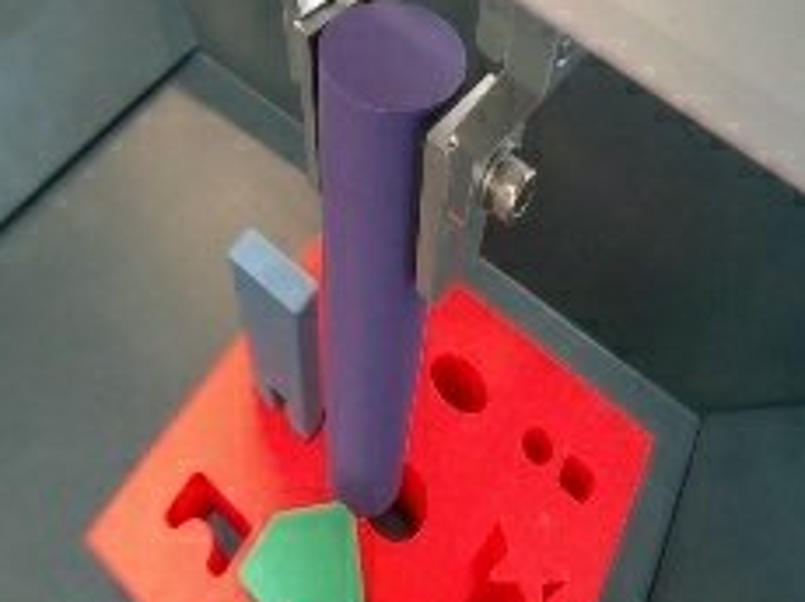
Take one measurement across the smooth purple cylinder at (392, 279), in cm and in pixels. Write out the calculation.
True size ≈ 15.8 cm
Edge pixels: (392, 1), (392, 505)
Size in the image = 505 - 1 = 504 px
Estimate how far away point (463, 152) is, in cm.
10.7
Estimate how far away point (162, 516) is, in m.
0.29
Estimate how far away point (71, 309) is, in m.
0.40
